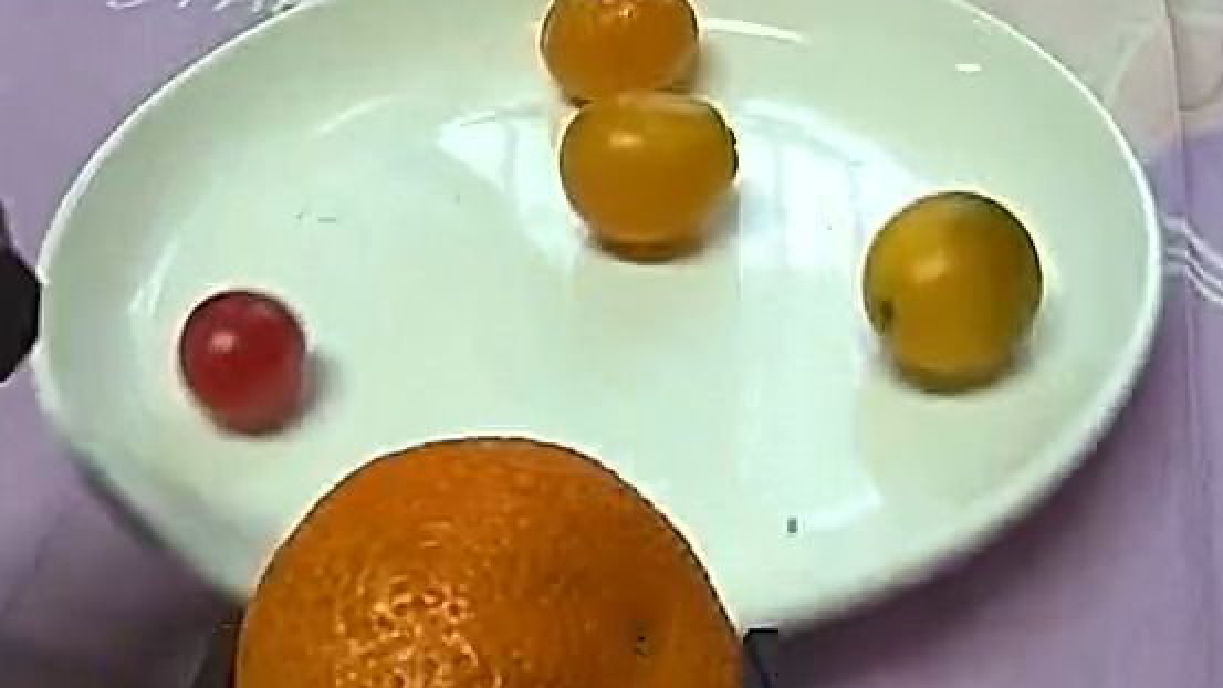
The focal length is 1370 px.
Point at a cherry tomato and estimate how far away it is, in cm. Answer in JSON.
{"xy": [244, 359], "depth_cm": 28.4}
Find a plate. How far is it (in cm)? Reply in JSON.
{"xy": [410, 189], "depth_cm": 36.1}
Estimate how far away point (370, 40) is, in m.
0.39
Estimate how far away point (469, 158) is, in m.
0.37
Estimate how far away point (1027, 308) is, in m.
0.26
